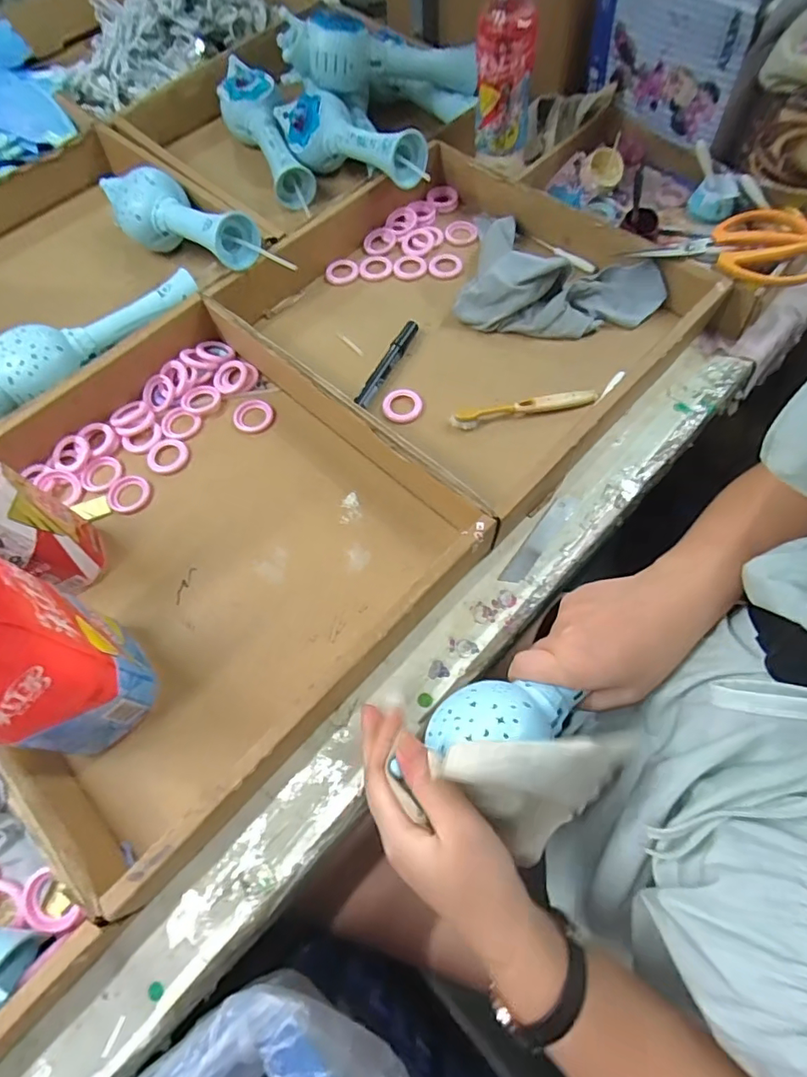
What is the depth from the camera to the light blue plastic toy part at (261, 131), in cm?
64.4
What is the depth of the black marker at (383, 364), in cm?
51.5
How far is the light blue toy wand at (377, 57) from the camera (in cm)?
61.5
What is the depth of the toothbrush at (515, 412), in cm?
48.3
